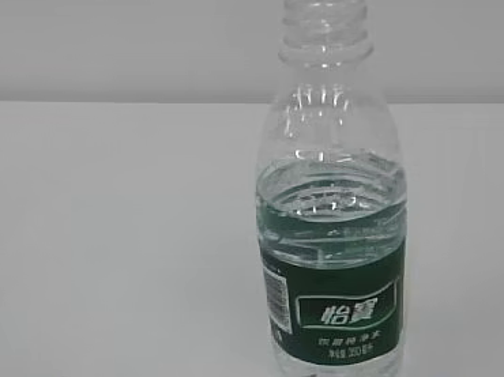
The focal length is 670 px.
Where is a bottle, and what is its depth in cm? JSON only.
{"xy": [333, 227], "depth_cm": 25.8}
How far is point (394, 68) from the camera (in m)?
0.561
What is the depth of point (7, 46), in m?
0.634
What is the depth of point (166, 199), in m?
0.476
